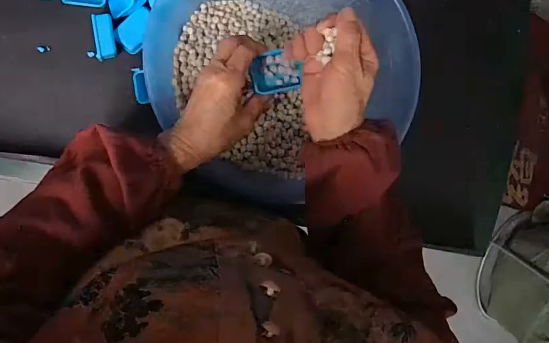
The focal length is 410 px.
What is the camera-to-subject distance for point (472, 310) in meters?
1.466

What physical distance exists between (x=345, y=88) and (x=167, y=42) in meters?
0.213

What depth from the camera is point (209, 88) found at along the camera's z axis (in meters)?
0.337

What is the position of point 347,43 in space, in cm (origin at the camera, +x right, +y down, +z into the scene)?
(6.3, -10.4, 32.1)

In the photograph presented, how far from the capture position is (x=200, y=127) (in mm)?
342

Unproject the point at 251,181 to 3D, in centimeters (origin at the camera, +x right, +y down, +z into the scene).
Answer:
(-2.6, 1.1, 46.4)

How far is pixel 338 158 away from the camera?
326 millimetres

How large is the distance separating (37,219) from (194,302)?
6.11 inches

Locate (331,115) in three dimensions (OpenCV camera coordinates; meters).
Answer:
(0.048, -0.046, 0.333)

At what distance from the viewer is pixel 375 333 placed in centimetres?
22.5

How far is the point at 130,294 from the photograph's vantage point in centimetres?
19.5

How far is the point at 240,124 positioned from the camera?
362mm

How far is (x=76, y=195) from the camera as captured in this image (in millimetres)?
292

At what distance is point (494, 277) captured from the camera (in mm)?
1441
